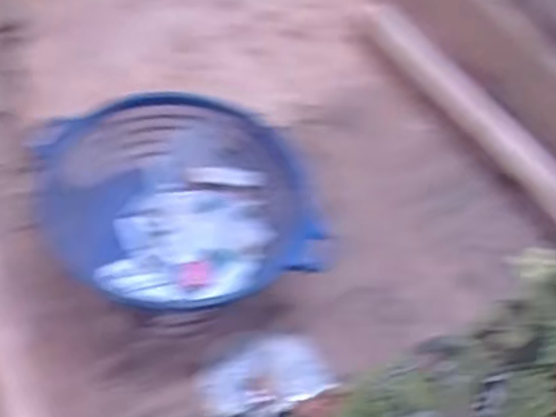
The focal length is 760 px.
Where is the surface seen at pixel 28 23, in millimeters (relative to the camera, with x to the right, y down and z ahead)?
(-316, -231, 953)

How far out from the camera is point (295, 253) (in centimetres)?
69.6

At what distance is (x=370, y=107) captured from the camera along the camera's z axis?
94.6 centimetres

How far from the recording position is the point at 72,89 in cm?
91.0

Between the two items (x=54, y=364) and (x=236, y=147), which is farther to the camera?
(x=236, y=147)

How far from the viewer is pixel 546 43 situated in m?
0.973

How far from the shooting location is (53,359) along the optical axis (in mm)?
682

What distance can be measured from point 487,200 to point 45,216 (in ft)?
1.582

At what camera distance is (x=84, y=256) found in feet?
2.478

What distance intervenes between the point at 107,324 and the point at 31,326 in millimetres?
72

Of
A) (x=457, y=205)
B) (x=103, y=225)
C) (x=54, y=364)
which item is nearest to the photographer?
(x=54, y=364)

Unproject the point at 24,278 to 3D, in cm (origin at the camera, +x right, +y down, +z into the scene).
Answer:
(-25.0, 6.9, 72.3)

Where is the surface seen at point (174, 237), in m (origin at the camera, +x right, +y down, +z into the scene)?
(-0.109, 0.031, 0.774)

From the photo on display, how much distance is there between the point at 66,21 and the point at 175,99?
0.858 ft

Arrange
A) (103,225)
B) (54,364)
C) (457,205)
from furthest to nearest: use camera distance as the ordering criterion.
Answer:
(457,205), (103,225), (54,364)

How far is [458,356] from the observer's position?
467 mm

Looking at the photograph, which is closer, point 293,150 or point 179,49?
point 293,150

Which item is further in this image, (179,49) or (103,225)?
(179,49)

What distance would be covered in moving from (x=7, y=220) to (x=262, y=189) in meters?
0.268

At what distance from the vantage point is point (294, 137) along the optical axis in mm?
877

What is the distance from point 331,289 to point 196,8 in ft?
1.509

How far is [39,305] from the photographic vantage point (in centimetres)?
70.8

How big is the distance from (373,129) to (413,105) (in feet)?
0.215
